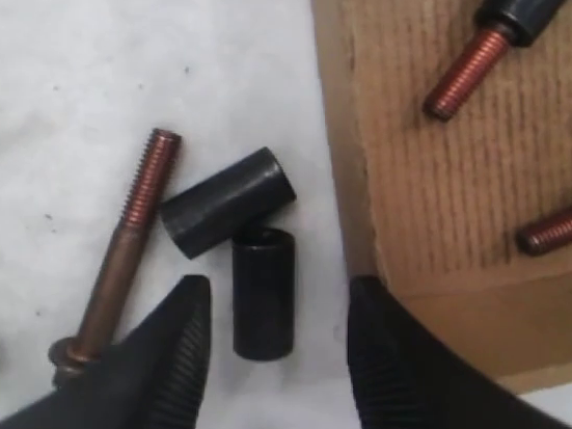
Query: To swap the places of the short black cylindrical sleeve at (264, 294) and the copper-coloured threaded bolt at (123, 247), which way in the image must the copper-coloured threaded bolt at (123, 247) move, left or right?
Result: right
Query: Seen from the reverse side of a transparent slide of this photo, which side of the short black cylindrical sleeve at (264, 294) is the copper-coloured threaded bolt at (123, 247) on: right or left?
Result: right
